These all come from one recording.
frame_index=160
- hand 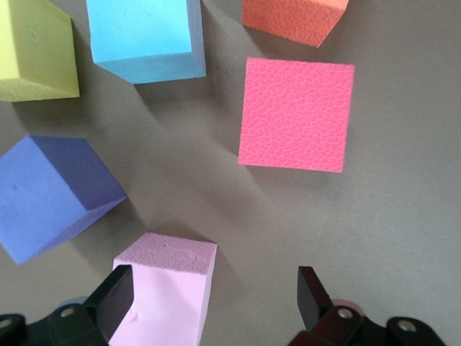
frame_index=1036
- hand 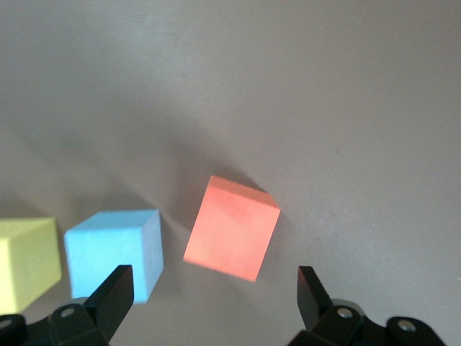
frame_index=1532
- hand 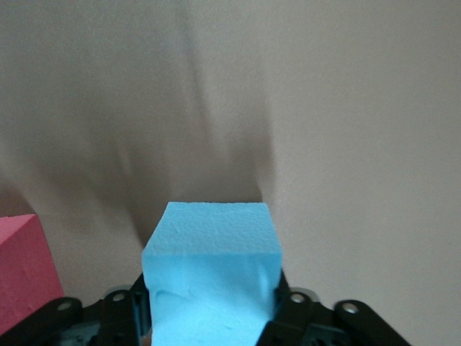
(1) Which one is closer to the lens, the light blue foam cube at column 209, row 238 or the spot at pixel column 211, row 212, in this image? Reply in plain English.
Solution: The light blue foam cube at column 209, row 238, by the look of it.
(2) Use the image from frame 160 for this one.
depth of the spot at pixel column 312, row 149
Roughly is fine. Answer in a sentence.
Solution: I'd say 16 cm.
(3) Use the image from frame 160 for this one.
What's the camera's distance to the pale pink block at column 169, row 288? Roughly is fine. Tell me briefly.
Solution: Depth: 17 cm.
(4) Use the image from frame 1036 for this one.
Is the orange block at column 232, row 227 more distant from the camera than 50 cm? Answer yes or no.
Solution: No.
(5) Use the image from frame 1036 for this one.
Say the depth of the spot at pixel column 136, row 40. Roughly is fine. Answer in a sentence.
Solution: That's 25 cm.
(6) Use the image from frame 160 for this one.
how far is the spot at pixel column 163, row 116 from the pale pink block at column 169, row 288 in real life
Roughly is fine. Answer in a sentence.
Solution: I'd say 13 cm.
